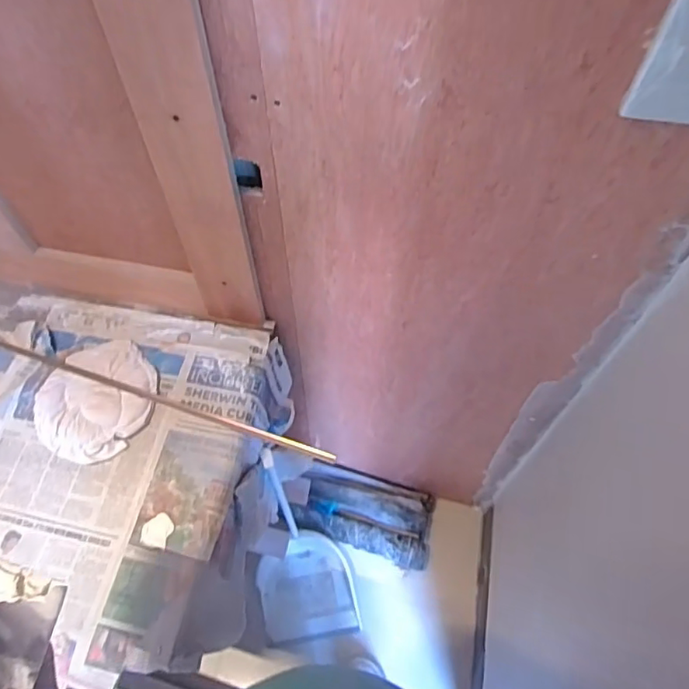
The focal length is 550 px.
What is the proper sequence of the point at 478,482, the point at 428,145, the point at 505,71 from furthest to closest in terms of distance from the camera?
1. the point at 478,482
2. the point at 428,145
3. the point at 505,71

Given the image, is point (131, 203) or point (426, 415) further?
point (426, 415)

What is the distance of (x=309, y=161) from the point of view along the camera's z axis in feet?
2.073

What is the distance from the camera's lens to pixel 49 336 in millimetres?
942

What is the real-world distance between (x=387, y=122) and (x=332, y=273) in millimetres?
295

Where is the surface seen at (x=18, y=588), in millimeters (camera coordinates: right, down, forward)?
(-236, 175, 397)

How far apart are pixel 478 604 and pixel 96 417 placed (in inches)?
41.76

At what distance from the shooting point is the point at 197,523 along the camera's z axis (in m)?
0.798

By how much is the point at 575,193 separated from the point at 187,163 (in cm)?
44.7

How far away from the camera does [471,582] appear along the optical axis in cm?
152.5

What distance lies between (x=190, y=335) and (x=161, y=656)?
0.471m

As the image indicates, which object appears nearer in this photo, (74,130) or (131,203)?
(74,130)

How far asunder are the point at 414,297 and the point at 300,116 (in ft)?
1.113

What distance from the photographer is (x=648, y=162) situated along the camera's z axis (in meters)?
0.553

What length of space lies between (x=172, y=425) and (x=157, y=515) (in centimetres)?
13.6

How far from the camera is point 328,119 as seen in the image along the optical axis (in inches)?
22.62

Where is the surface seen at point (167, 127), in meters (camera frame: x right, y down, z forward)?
(-0.205, -0.252, 0.600)

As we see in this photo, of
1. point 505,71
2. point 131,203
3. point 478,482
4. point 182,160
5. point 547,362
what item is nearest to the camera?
point 505,71

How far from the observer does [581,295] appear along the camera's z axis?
0.744 m

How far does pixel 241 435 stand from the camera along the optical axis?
0.874 m

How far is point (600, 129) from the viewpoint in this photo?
0.527 m

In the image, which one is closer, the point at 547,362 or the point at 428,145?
the point at 428,145

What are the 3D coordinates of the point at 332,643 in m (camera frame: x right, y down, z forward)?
(-0.036, 0.705, 1.389)
